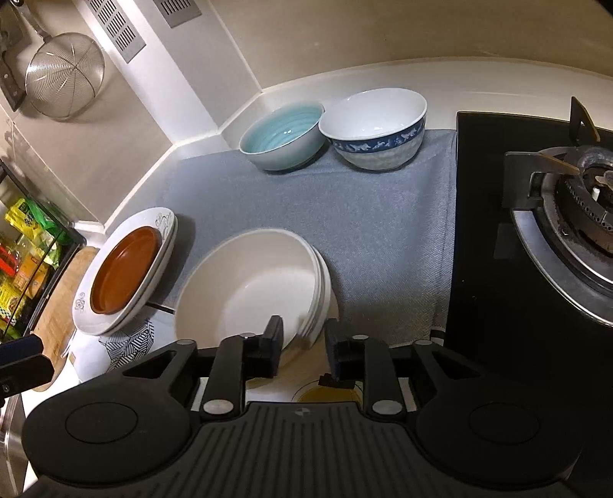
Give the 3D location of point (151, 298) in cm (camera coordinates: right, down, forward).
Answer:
(-18.8, 5.3, 32.0)

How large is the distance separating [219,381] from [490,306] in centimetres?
17.7

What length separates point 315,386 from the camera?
7.13 inches

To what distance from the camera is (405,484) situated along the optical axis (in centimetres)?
3.4

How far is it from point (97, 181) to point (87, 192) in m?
0.027

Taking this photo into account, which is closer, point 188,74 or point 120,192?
point 188,74

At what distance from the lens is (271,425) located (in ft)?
0.167

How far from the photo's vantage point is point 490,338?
0.492 feet

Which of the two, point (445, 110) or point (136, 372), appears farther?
point (445, 110)

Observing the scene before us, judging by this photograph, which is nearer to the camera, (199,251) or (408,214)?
(408,214)

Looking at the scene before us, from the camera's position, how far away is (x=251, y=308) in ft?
0.668

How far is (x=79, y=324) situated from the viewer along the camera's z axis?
303 mm

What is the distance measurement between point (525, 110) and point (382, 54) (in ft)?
0.772

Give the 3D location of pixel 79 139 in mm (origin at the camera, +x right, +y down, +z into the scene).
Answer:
(-388, -205, 355)

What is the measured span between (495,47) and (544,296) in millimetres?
366

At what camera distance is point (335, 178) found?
0.311 metres

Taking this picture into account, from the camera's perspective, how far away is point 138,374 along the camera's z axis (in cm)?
6.9
